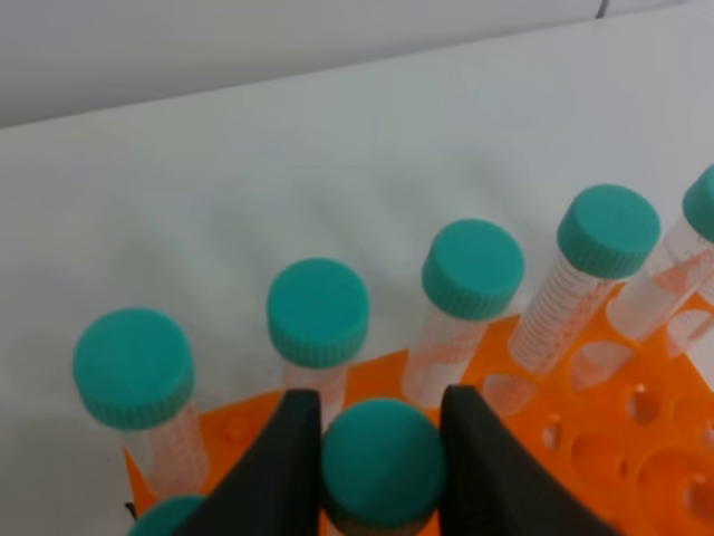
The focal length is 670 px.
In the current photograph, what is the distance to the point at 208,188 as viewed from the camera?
292 mm

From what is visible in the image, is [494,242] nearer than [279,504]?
No

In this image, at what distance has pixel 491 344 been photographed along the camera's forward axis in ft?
0.69

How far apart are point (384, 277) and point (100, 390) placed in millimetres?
173

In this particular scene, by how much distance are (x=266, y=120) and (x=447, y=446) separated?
0.782ft

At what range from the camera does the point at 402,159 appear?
31.4cm

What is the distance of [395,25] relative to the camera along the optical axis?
0.35 meters

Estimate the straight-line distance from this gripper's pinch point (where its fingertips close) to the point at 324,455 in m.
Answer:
0.02

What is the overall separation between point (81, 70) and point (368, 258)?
0.15m

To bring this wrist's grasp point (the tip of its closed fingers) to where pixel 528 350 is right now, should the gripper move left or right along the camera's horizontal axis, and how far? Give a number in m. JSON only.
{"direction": "right", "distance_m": 0.044}

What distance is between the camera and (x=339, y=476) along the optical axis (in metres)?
0.10

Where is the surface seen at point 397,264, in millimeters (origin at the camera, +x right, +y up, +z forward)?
(14, 3, 282)

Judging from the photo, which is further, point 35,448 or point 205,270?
point 205,270

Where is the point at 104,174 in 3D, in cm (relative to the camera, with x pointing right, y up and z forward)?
(-11.0, 4.1, 29.0)

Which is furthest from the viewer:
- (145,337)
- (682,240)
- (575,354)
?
(575,354)

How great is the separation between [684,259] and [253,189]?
17.9 centimetres

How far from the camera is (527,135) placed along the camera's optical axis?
1.088ft

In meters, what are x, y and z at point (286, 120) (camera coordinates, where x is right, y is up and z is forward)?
(-0.036, 0.072, 0.320)

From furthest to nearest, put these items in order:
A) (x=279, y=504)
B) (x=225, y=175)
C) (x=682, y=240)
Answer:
(x=225, y=175) → (x=682, y=240) → (x=279, y=504)

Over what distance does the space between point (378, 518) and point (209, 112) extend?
25.6cm

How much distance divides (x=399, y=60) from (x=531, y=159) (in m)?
0.09

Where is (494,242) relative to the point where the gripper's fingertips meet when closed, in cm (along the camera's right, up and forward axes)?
(2.4, 3.6, 1.9)

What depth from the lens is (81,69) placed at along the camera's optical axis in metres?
0.30

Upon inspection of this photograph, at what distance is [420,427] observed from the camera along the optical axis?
11.0 cm

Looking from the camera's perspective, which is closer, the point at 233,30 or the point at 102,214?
the point at 102,214

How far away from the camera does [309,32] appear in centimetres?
33.3

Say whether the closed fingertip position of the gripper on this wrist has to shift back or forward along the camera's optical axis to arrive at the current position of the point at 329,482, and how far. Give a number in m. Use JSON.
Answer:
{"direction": "back", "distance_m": 0.022}
